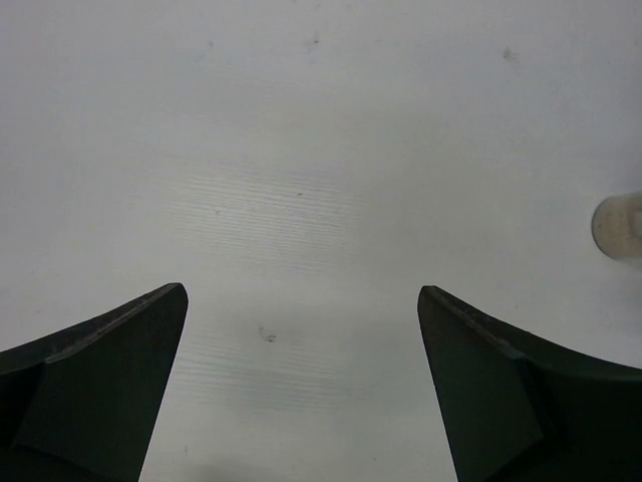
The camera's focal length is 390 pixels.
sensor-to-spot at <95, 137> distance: 34 cm
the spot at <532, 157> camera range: 38 cm
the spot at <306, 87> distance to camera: 36 cm
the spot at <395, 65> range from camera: 37 cm
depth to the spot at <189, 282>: 34 cm
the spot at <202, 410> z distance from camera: 33 cm
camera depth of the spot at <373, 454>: 35 cm
